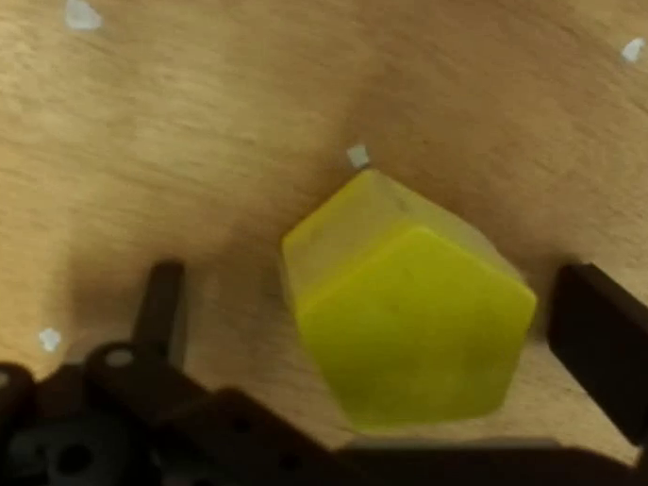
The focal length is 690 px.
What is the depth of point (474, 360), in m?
0.123
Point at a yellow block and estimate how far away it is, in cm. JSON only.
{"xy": [413, 304], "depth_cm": 11.8}
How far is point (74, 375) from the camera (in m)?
0.117
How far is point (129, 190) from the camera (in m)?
0.152
